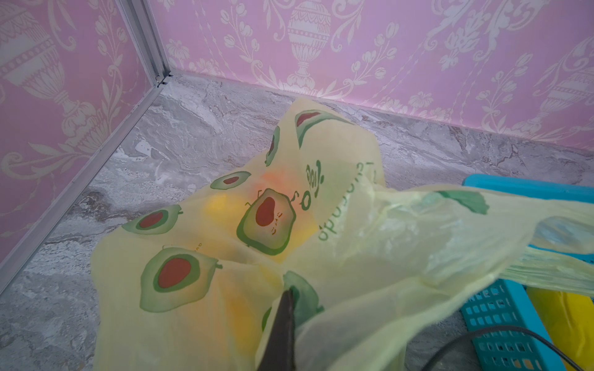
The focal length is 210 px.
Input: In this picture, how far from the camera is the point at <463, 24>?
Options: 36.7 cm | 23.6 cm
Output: 36.7 cm
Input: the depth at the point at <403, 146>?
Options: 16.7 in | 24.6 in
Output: 16.7 in
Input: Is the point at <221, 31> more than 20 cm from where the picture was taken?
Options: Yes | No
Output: Yes
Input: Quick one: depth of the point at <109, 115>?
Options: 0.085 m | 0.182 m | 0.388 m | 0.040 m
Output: 0.388 m
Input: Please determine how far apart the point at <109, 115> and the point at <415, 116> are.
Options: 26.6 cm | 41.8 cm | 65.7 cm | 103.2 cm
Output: 65.7 cm
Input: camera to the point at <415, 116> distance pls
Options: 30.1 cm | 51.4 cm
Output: 51.4 cm
